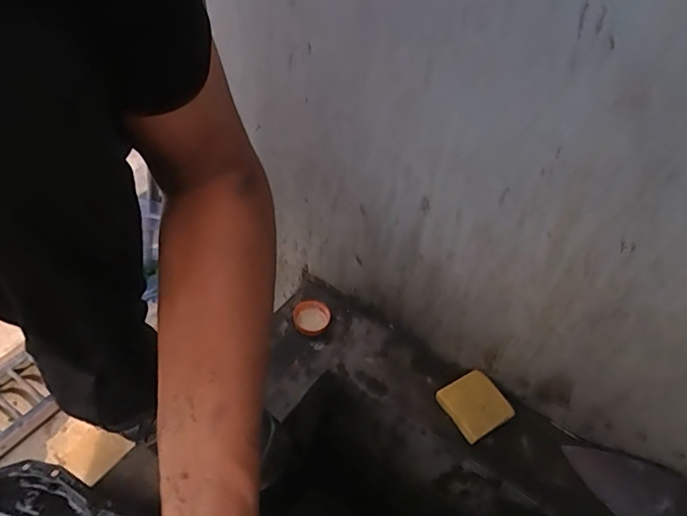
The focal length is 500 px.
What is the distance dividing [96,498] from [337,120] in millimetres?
496

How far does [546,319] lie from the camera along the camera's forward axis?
56.0cm

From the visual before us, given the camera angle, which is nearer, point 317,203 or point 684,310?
point 684,310

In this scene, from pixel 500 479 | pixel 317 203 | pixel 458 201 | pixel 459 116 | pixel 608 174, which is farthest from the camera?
pixel 317 203

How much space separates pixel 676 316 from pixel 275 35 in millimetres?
507

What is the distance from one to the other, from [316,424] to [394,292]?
238 mm

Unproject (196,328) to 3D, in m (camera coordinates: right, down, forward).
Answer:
(-0.096, 0.046, 0.322)

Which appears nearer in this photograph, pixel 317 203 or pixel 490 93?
pixel 490 93

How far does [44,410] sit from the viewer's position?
1144mm

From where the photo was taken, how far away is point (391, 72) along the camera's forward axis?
0.511 meters

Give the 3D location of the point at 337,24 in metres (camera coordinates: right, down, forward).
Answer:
(-0.006, -0.243, 0.519)

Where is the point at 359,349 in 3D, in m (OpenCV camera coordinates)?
(0.023, 0.134, 0.725)

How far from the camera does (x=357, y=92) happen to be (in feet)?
1.804

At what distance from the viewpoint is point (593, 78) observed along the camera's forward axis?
40.0 cm

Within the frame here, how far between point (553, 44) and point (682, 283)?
0.239m

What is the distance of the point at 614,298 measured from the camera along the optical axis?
493mm

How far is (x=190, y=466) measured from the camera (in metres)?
0.284

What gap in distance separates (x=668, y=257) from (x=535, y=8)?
9.54 inches

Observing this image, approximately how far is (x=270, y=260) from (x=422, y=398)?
1.340 ft

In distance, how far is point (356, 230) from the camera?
2.221 feet

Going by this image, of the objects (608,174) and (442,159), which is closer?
(608,174)

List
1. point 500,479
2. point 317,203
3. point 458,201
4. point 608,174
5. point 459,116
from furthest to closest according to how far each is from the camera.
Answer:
point 317,203 → point 500,479 → point 458,201 → point 459,116 → point 608,174

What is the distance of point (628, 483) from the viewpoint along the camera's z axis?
0.574 m
